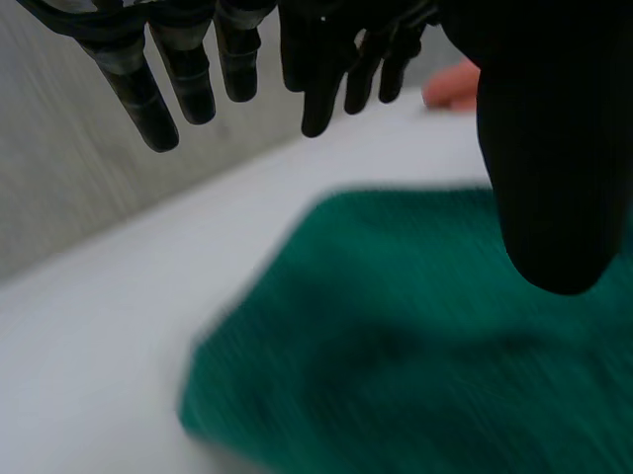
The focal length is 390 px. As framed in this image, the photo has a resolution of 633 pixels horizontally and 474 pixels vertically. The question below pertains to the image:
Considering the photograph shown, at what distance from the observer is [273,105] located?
0.741 metres

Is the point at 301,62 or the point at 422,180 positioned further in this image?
the point at 422,180

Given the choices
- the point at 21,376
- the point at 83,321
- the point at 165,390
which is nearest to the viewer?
the point at 165,390

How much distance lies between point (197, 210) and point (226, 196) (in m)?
0.047

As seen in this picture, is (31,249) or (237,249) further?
(31,249)

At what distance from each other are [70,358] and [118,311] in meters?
0.055

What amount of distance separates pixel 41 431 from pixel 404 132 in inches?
19.97

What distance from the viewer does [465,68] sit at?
1.764 feet

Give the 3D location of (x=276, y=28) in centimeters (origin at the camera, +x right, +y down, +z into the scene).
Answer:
(-7.6, -39.3, 71.3)

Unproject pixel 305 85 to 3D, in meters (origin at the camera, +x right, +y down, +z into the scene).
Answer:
(-0.005, -0.065, 0.162)

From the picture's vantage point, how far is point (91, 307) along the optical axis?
0.365 m

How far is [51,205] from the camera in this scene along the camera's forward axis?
0.562 m

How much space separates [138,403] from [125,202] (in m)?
0.471

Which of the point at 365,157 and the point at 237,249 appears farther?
the point at 365,157

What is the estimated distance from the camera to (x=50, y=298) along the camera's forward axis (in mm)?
425

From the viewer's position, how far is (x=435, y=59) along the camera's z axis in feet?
3.222

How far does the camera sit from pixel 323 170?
0.513 metres

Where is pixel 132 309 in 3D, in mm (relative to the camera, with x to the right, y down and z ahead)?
(-159, 60, 332)

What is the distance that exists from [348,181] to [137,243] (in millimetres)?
281

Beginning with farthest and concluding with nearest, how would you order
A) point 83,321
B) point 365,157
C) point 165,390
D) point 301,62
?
point 365,157
point 83,321
point 165,390
point 301,62

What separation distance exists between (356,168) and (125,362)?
32.7cm

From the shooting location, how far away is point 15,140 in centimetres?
52.3

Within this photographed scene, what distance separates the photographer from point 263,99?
0.725 m
